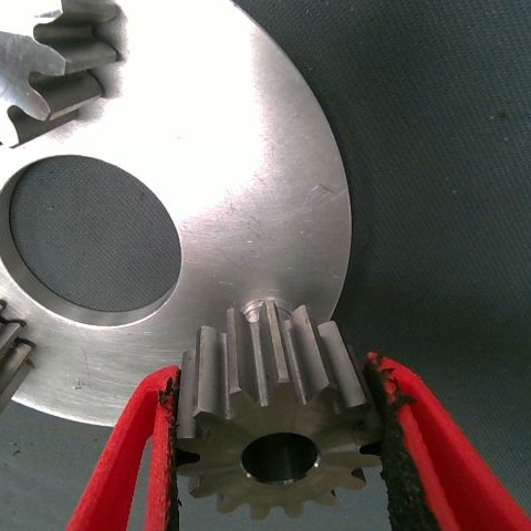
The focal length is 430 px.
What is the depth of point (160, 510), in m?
0.06
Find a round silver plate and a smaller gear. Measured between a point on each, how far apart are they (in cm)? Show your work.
Round silver plate: pixel (243, 166), depth ≈ 10.1 cm
Smaller gear: pixel (273, 426), depth ≈ 8.0 cm
Gap in the image plane ≈ 5.4 cm
Depth gap = 10.1 - 8.0 = 2.1 cm
Straight-line distance = sqrt(gap in the image plane^2 + depth gap^2) = sqrt(5.4^2 + 2.1^2) = 5.8 cm
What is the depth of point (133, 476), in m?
0.08
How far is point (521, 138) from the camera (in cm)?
10.2
